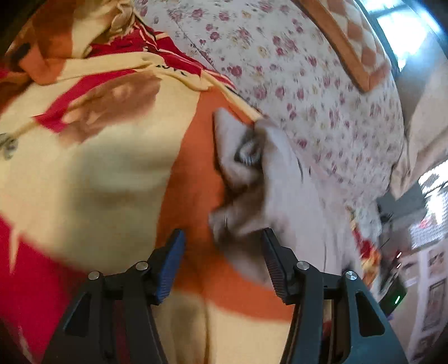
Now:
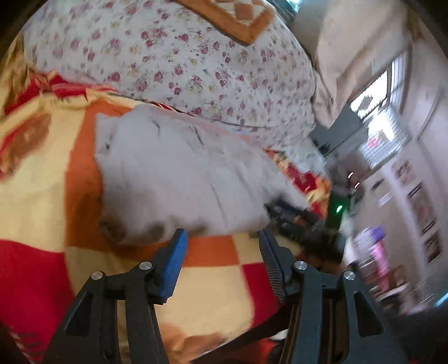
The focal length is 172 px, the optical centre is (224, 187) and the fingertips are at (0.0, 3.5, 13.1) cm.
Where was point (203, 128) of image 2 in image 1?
[315, 171]
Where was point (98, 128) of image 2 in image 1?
[224, 126]
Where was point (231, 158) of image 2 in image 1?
[330, 210]
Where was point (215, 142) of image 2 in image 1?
[322, 189]
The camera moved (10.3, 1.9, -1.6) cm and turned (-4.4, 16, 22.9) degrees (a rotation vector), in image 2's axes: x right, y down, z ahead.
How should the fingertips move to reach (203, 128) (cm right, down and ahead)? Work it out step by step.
In image 1: (315, 171)
Lens distortion: too large to triangulate
Estimated depth ≈ 34.0 cm
Right of the camera ≈ -4.3 cm
Down from the camera ≈ -12.1 cm
Offset = (right, down, depth) - fingertips = (-4.3, -12.1, 34.0) - (0.0, 3.5, 13.1) = (-4.3, -15.6, 20.9) cm
Between the fingers? no
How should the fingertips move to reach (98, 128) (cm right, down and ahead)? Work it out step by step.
In image 1: (224, 126)
Lens distortion: too large to triangulate
Estimated depth ≈ 17.3 cm
Right of the camera ≈ -16.7 cm
Down from the camera ≈ -7.8 cm
Offset = (right, down, depth) - fingertips = (-16.7, -7.8, 17.3) - (0.0, 3.5, 13.1) = (-16.7, -11.3, 4.2) cm
Between the fingers? no
